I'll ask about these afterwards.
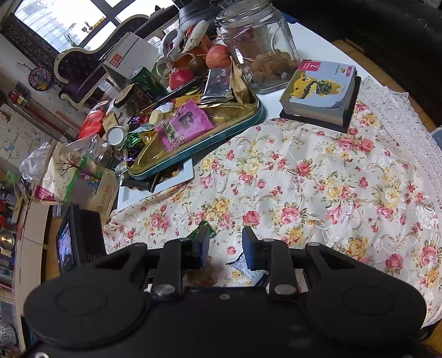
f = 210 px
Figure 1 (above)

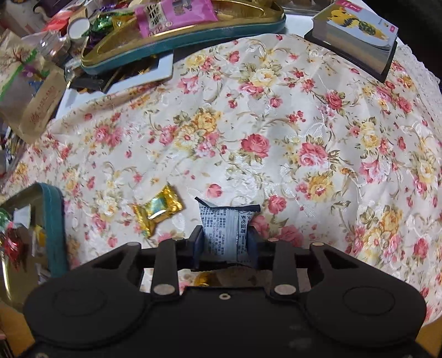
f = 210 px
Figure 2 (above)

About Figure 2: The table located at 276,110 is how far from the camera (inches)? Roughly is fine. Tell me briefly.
8 in, roughly.
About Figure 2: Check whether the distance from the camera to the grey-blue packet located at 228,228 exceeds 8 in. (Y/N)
N
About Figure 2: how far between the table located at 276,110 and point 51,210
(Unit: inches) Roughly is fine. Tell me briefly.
My estimate is 12 in.
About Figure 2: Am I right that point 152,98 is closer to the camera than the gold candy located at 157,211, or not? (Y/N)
N
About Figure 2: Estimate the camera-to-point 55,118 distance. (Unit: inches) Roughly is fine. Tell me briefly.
About 10 in.
